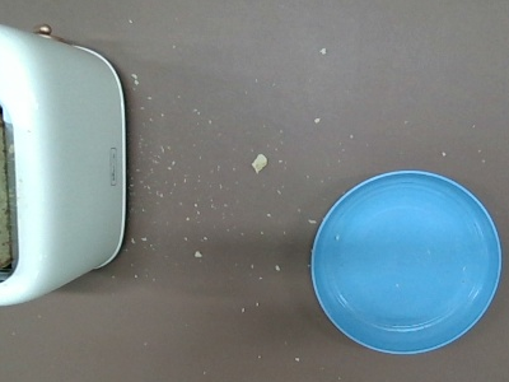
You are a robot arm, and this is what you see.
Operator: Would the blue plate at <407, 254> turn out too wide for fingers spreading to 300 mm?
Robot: No
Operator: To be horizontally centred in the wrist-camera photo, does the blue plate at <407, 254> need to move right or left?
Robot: Left
